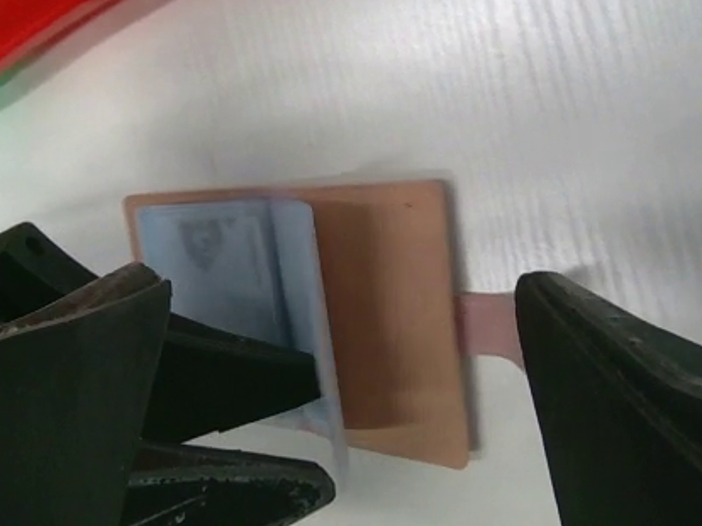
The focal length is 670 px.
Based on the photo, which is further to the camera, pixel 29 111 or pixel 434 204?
pixel 29 111

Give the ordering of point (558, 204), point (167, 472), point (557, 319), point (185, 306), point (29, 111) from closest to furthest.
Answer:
1. point (557, 319)
2. point (167, 472)
3. point (558, 204)
4. point (185, 306)
5. point (29, 111)

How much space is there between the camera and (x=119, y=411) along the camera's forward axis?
0.123 metres

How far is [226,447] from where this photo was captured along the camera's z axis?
311mm

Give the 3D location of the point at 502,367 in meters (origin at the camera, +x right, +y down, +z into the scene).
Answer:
(0.053, 0.036, 0.232)

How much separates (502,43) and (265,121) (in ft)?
0.325

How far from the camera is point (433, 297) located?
233mm

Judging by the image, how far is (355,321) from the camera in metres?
0.252

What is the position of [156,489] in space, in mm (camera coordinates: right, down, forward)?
(-53, 62, 187)

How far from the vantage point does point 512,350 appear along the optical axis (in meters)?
0.228

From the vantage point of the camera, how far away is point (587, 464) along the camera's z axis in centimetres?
11.1

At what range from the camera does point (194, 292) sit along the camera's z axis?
0.926ft

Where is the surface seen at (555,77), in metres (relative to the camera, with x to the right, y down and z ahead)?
(0.063, -0.057, 0.198)

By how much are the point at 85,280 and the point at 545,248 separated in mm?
155

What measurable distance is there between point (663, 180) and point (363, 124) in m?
0.101

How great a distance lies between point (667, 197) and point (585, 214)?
0.024 meters

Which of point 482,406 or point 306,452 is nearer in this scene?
point 482,406

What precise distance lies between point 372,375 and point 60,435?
0.165 m

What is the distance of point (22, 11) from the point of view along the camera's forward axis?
0.263 metres

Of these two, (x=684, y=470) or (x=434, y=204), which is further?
(x=434, y=204)

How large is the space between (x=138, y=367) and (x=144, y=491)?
68mm

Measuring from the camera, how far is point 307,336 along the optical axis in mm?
259

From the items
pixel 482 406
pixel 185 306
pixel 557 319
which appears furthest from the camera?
pixel 185 306
